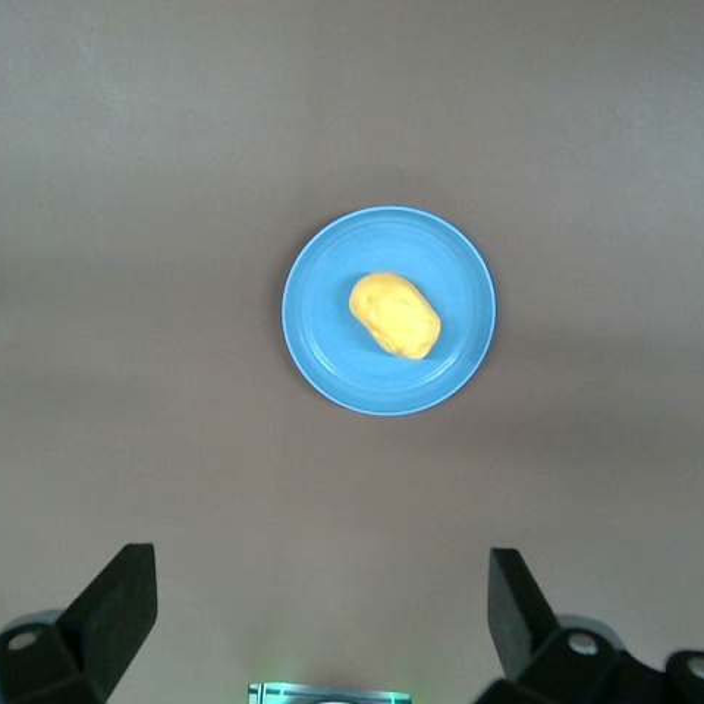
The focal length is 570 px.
Input: how far r the fingers from the potato @ x=385, y=301
Output: 0.352m.
Input: which direction should the robot hand go, and how much, to face the plate @ x=411, y=242 straight on
Output: Right by 0.058m and up by 0.120m.
Input: I need the approach-axis distance from the fingertips to the plate @ x=411, y=242.
Output: 0.379m.
